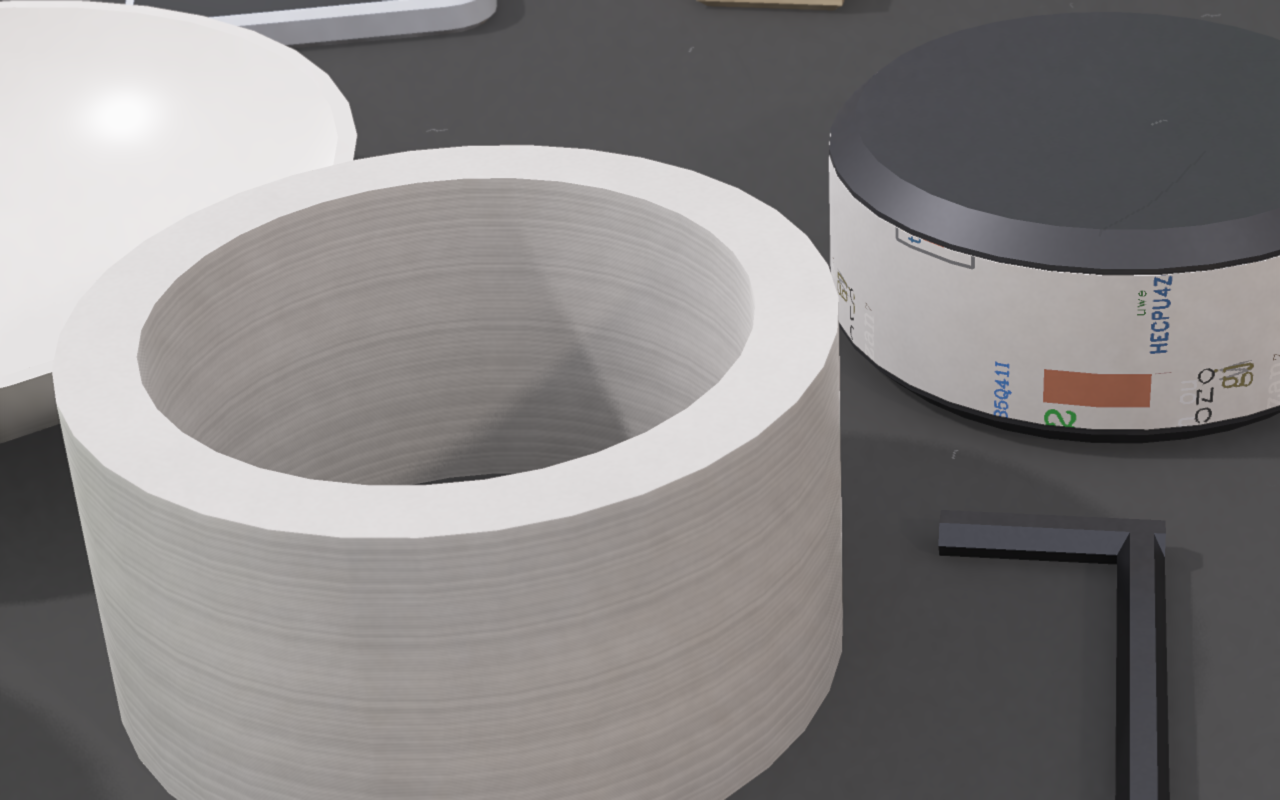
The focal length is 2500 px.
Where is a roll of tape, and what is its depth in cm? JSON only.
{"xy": [469, 593], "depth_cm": 27.1}
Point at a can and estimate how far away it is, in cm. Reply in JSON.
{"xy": [1068, 225], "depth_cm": 34.7}
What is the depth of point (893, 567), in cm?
34.0
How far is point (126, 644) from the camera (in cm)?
30.0
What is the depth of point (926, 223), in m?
0.356
